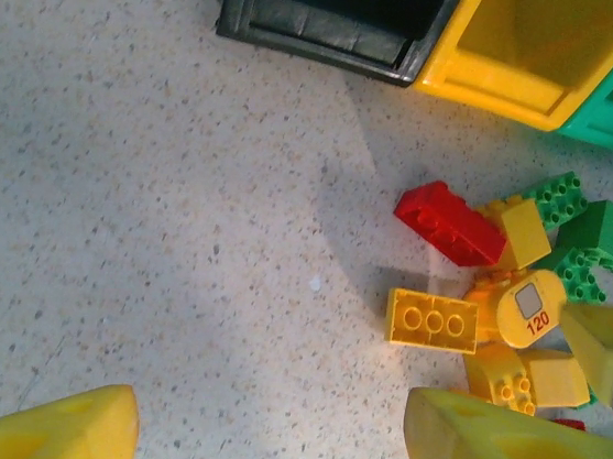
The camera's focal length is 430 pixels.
If I tell someone standing where the camera is to look right of the yellow brick at (554,371) to find the yellow lego at (422,319), is that correct advice?

no

Suppose the yellow brick at (554,371) leans over sideways onto the yellow lego at (422,319). Which side of the yellow brick at (554,371) should be propped, left or right, camera's view?

left

